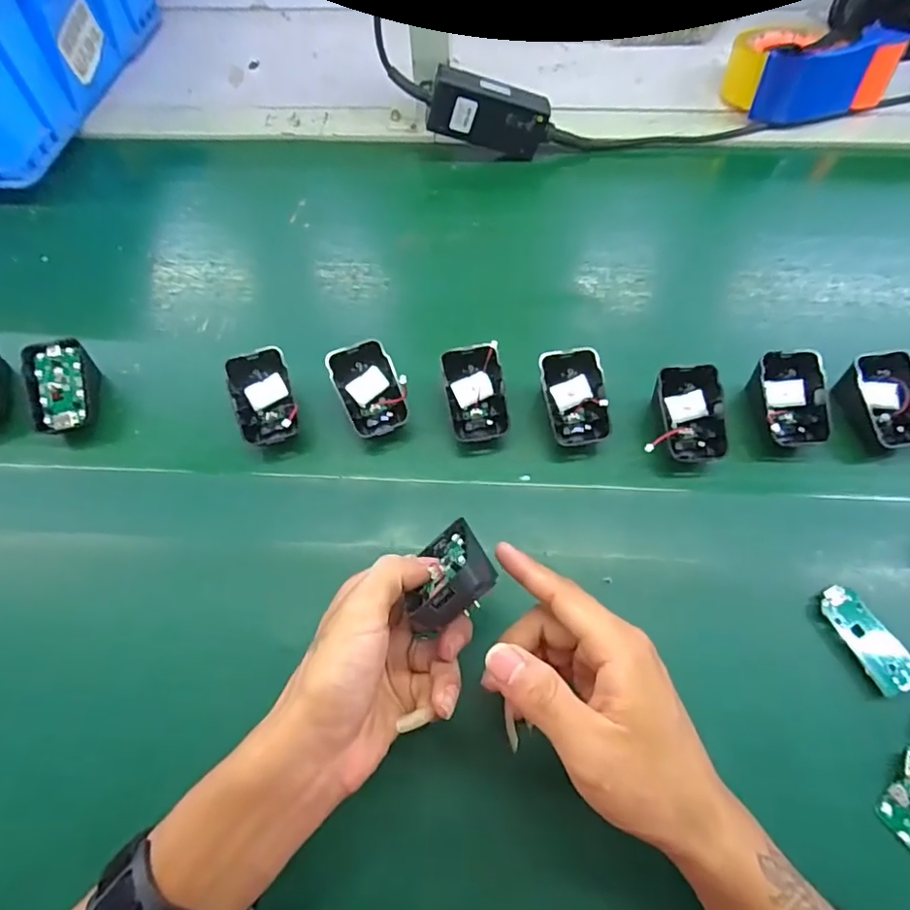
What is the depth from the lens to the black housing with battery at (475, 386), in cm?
40.6
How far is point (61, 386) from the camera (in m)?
0.399
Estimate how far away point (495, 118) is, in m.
0.522
